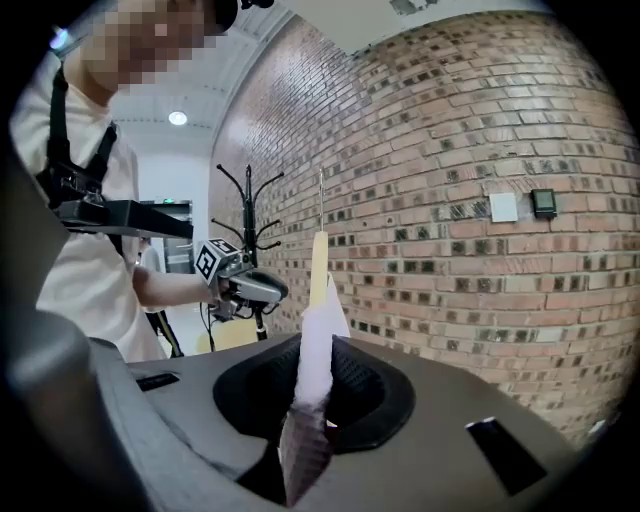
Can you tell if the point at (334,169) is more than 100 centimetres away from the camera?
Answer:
no
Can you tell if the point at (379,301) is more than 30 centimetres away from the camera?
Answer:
yes
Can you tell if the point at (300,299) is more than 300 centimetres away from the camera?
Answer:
no
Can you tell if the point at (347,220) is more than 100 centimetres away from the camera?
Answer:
no
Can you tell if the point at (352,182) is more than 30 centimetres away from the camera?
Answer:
yes
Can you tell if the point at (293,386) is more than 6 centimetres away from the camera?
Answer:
yes
